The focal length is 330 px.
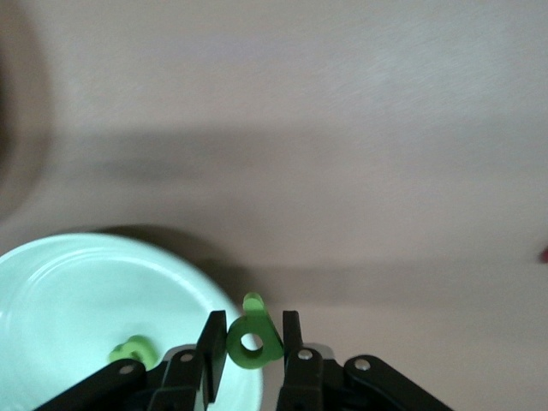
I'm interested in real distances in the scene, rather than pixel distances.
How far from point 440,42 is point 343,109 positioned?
0.06 m

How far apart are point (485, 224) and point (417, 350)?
0.10m

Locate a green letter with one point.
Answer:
(253, 336)

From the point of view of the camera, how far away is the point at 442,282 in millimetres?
214

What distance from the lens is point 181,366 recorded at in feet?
0.36

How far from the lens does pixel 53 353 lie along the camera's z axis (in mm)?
239

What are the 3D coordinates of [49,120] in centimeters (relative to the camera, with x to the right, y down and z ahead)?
(-13.8, -5.3, 20.0)

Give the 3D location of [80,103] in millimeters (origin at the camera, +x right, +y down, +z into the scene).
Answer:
(-117, -62, 196)

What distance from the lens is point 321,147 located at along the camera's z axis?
195 mm

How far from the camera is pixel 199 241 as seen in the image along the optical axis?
0.21 metres

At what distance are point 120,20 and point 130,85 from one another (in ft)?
0.11

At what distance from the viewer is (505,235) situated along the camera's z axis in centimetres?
20.3

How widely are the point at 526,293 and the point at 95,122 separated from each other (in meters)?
0.29

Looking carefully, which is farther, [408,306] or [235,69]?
[408,306]

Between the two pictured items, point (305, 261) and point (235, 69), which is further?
point (305, 261)

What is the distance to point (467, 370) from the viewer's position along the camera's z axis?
231mm

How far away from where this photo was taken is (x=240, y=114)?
0.633 ft
